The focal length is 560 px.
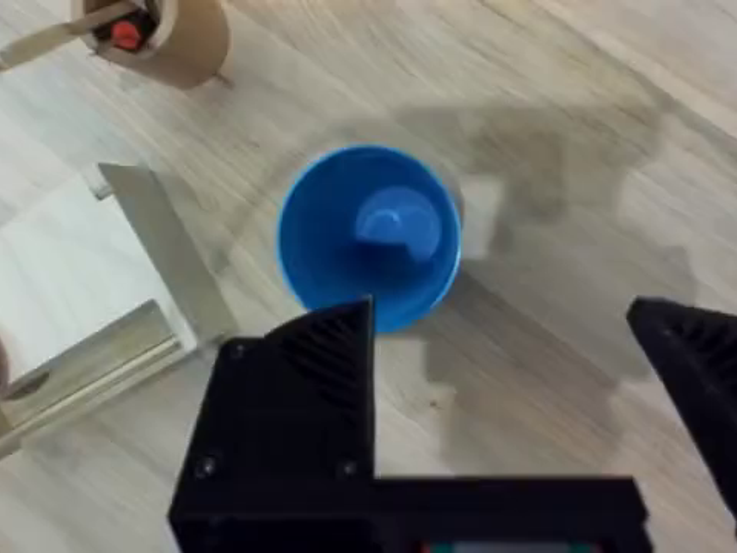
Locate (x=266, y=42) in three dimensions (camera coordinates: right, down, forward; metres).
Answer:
(-0.061, -0.139, 0.335)

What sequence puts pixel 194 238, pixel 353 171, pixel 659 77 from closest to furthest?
1. pixel 353 171
2. pixel 659 77
3. pixel 194 238

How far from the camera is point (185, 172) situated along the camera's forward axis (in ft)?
1.157

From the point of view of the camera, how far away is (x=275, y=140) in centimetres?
34.0

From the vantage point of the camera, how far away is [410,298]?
0.267 meters

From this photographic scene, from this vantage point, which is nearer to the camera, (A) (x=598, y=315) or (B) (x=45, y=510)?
(A) (x=598, y=315)

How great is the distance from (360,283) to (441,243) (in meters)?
0.050

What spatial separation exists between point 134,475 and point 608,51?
397mm

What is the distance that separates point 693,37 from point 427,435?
26.4cm

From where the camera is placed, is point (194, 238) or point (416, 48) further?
point (194, 238)

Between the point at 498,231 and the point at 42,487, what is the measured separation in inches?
14.29

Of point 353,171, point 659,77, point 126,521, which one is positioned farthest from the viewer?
point 126,521

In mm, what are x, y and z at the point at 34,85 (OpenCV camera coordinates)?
(-215, -123, 365)

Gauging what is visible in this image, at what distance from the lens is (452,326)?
0.331 metres

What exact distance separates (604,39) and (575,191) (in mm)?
82

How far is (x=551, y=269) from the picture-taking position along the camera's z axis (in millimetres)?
316

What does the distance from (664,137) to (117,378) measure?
0.330 m

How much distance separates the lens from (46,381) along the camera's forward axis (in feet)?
1.251

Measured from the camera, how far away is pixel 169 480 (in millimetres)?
380

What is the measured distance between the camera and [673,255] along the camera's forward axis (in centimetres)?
30.4

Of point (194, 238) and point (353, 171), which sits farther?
point (194, 238)

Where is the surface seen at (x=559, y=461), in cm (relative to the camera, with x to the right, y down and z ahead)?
(11.3, 10.9, 32.7)

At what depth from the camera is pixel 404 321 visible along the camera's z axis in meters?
0.240
